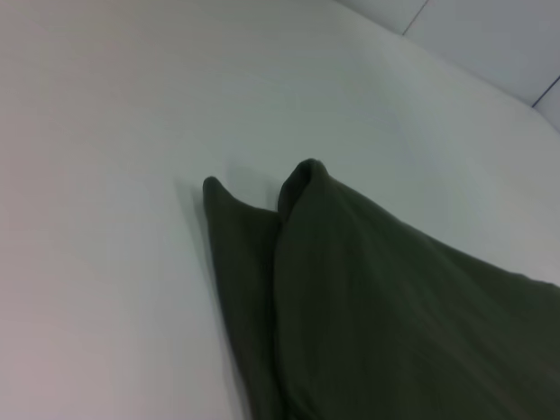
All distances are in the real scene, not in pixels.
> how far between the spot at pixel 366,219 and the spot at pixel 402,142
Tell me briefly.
Around 0.278 metres.
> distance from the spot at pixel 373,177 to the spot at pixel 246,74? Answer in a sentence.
They're about 0.151 metres apart.
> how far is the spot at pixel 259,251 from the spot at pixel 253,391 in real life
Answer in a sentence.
The distance is about 0.086 metres.
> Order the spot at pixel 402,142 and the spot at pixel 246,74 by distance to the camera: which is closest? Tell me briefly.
Closer: the spot at pixel 246,74
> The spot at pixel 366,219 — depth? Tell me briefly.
About 0.342 metres.
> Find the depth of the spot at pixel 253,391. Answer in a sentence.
The spot at pixel 253,391 sits about 0.238 metres away.
